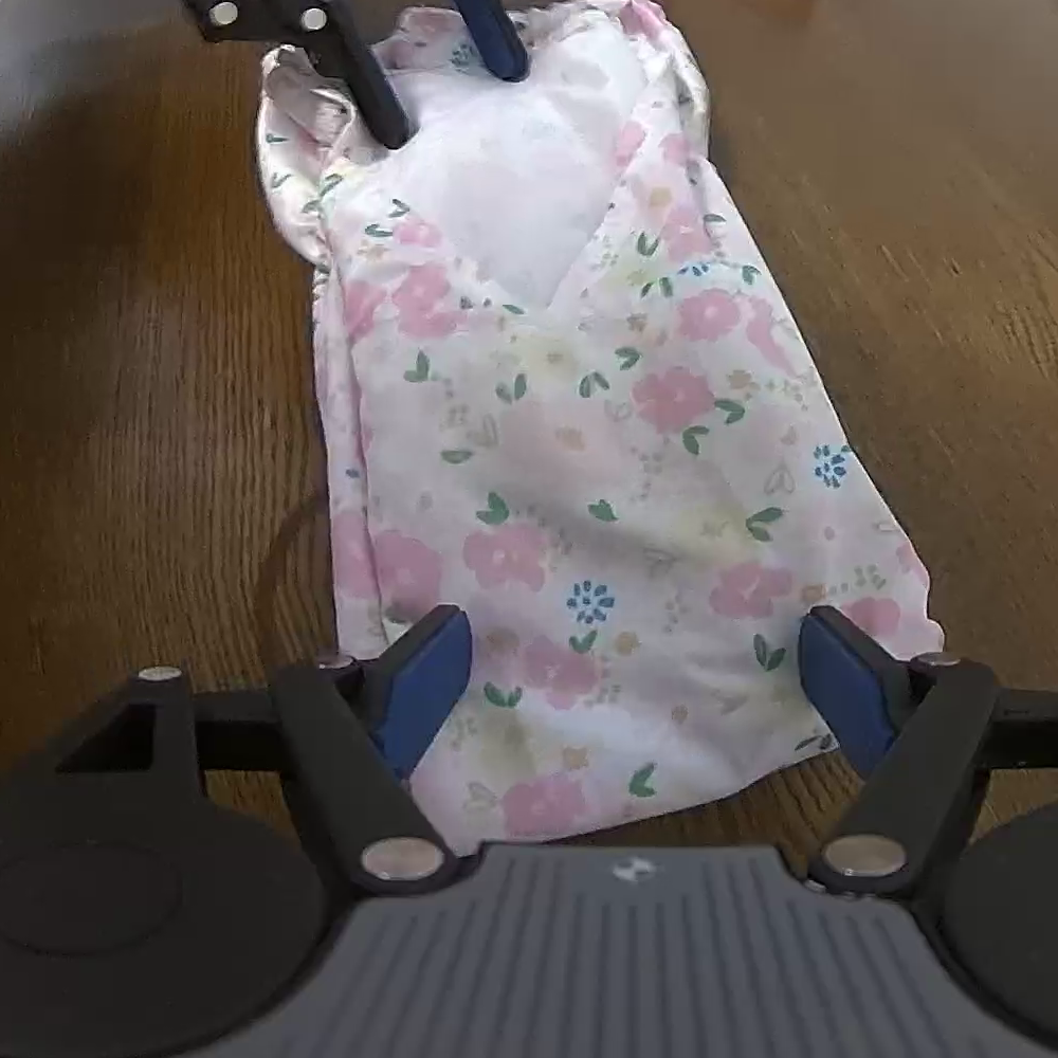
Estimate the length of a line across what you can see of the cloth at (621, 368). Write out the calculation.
Actual span ≈ 12.2 cm
Endpoints: (330, 501), (781, 296)
Apparent span = √((781 - 330)² + (501 - 296)²) = 495 px
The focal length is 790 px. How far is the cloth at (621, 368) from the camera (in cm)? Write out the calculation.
Depth = focal length · actual span / apparent span = 790 · 12.2 / 495 = 19.5 cm
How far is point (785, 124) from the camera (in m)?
0.295
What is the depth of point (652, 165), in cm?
21.5
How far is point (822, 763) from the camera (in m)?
0.166
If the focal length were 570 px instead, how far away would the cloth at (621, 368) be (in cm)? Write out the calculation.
Depth = focal length · actual span / apparent span = 570 · 12.2 / 495 = 14.0 cm
